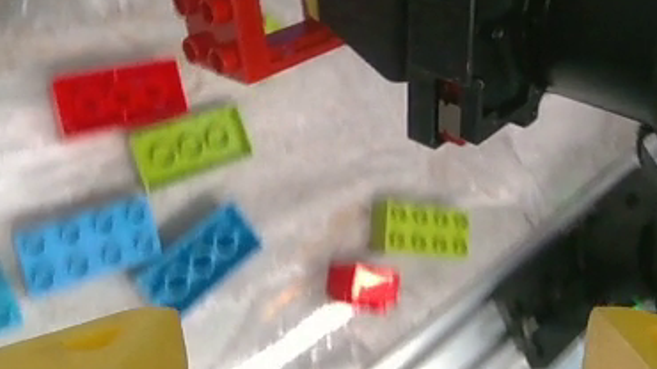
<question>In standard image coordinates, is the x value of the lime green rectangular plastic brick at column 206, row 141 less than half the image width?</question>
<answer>yes</answer>
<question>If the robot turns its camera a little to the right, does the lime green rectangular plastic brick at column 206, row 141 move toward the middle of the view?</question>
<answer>no</answer>
